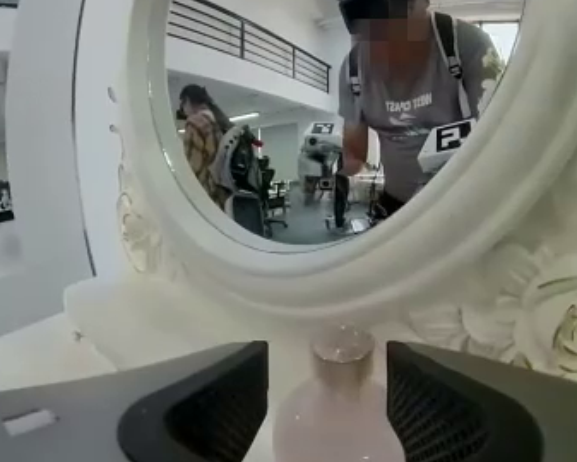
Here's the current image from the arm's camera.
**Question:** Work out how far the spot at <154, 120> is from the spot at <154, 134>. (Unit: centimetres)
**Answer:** 2.2 centimetres.

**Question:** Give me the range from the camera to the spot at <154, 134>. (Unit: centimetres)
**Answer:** 36.7 centimetres.

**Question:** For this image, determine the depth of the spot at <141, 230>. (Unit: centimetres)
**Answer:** 43.5 centimetres.

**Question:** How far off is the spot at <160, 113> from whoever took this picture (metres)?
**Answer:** 0.366 metres.

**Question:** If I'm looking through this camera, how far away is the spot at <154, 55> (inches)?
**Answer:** 13.6 inches.

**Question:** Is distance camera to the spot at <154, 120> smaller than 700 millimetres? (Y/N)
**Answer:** Y.

